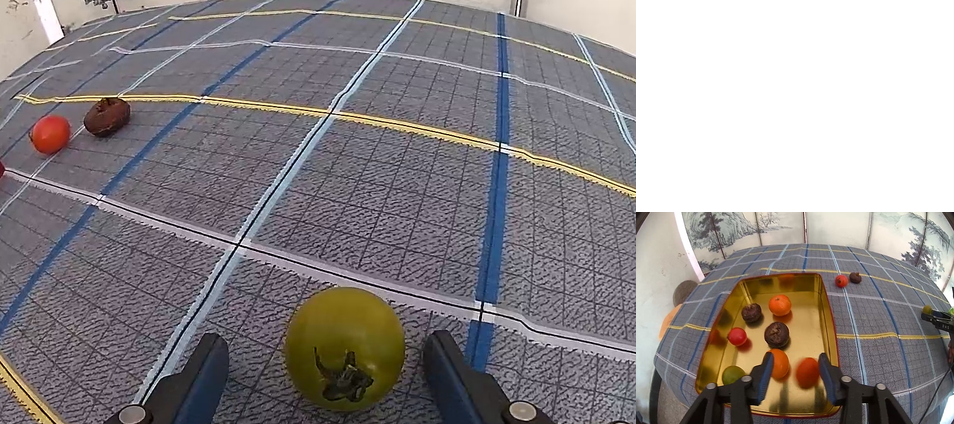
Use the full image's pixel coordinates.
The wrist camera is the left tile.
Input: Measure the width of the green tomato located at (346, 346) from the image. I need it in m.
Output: ~0.035 m
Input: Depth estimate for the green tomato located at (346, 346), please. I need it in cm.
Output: ~9.8 cm
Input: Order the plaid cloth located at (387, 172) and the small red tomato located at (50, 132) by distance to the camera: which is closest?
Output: The plaid cloth
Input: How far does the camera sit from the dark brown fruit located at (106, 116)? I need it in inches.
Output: ~9.1 in
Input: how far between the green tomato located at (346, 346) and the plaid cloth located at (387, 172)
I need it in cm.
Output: ~11.2 cm
